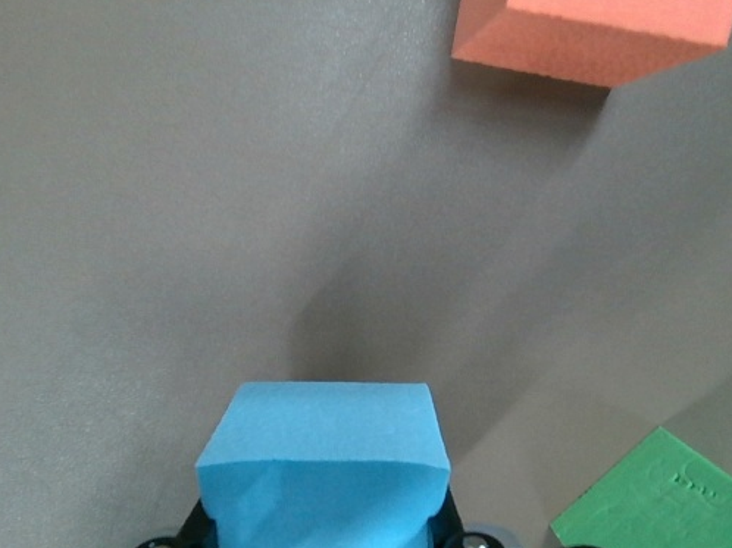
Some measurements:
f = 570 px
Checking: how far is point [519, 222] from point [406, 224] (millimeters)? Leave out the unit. 42
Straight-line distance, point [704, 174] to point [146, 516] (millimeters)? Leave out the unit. 247
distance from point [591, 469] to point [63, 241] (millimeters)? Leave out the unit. 217
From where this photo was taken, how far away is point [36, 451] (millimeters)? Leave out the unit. 208
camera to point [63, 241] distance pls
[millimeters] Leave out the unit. 198
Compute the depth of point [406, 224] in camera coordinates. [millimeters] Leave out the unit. 206
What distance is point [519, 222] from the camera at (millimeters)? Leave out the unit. 209
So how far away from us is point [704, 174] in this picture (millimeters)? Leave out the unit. 211
